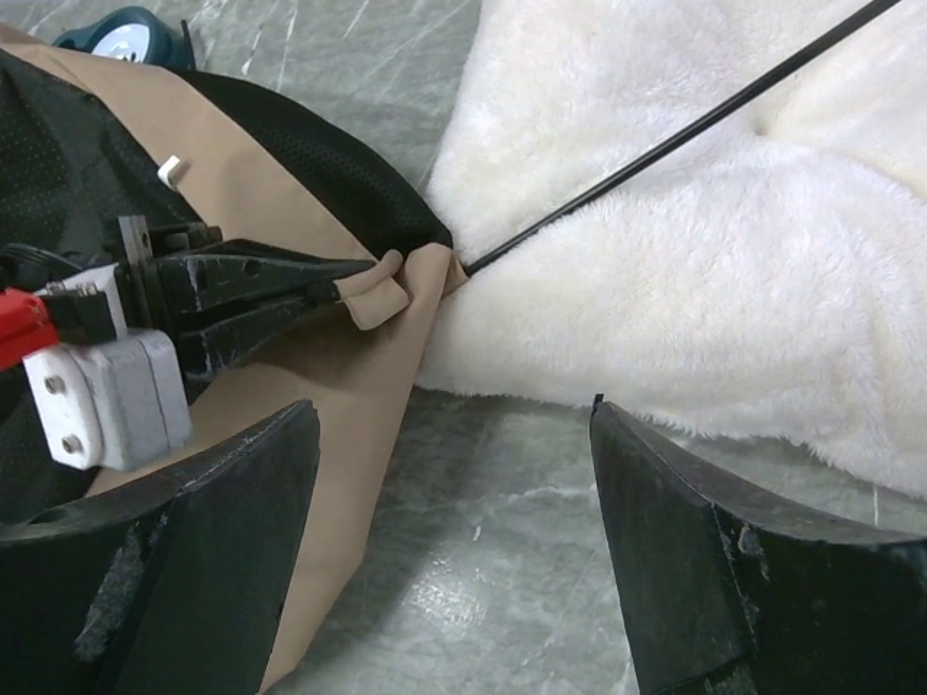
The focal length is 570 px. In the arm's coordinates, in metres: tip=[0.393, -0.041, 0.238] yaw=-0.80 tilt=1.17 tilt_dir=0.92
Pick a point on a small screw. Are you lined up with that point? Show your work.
Small screw: pixel (73, 445)
Spot straight below the gripper: (592, 465)
Gap right in the picture ≈ -0.122 m
Gap up in the picture ≈ -0.005 m, after correcting for the viewing angle (in raw pixels, the point is above the landing spot)
Picture right, in the arm's axes = (cos(yaw), sin(yaw)) = (cos(-0.80), sin(-0.80)) = (0.697, -0.717)
Picture up, in the arm's axes = (-sin(yaw), cos(yaw)) = (0.717, 0.697)
Move = gap right × picture right + gap up × picture up = -0.122 × (0.697, -0.717) + (-0.005) × (0.717, 0.697) = (-0.089, 0.084) m
New position = tip + move = (0.393, -0.041) + (-0.089, 0.084) = (0.304, 0.043) m
Distance to move = √((-0.089)² + 0.084²) = 0.122 m
Lined up (within 0.02 m)? 0.122 ≥ 0.02, so no
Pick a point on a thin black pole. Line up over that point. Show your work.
Thin black pole: pixel (842, 32)
Spot straight below the gripper: (592, 465)
Gap right in the picture ≈ 0.136 m
Gap up in the picture ≈ 0.173 m
Picture right, in the arm's axes = (cos(yaw), sin(yaw)) = (cos(-0.80), sin(-0.80)) = (0.697, -0.717)
Picture up, in the arm's axes = (-sin(yaw), cos(yaw)) = (0.717, 0.697)
Move = gap right × picture right + gap up × picture up = 0.136 × (0.697, -0.717) + 0.173 × (0.717, 0.697) = (0.219, 0.023) m
New position = tip + move = (0.393, -0.041) + (0.219, 0.023) = (0.612, -0.018) m
Distance to move = √(0.219² + 0.023²) = 0.220 m
Already lined up (within 0.02 m)? 0.220 ≥ 0.02, so no
